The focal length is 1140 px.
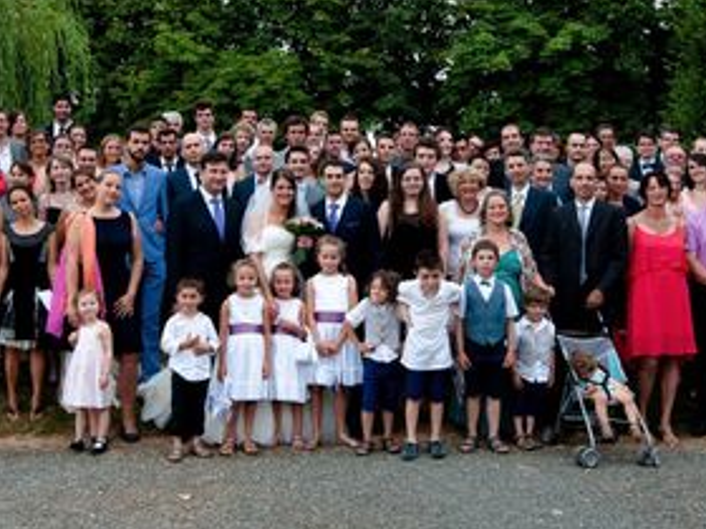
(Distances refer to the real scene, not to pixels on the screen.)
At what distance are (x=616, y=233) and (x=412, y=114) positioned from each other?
75.4 ft

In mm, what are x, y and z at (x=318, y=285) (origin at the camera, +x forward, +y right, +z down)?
(8656, -257, 155)

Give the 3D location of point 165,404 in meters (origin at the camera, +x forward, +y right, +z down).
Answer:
(8.99, -1.46, 1.08)

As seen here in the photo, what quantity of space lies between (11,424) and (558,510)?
14.5 ft

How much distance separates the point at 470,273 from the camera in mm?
8499

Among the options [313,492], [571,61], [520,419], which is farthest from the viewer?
[571,61]

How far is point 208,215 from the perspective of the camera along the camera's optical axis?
347 inches

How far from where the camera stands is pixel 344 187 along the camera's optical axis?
903 cm

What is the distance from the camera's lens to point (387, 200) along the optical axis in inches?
358

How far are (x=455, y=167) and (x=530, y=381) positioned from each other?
2148 mm

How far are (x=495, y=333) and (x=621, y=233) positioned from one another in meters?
1.36

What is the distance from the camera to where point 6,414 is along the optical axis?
30.4 ft

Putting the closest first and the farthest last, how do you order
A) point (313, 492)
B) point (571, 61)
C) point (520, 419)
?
point (313, 492)
point (520, 419)
point (571, 61)

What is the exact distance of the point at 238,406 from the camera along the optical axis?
8502mm

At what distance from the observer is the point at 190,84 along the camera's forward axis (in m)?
30.7

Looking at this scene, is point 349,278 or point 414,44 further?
point 414,44

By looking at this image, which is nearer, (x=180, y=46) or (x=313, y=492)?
(x=313, y=492)

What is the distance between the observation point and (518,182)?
9.42 m

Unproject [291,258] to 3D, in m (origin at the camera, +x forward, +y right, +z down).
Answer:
(8.96, -0.48, -0.06)

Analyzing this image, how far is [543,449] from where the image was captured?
28.0 feet

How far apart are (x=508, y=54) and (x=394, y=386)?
22.0 metres

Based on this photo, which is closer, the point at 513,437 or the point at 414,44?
the point at 513,437

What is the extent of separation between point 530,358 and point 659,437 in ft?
4.14
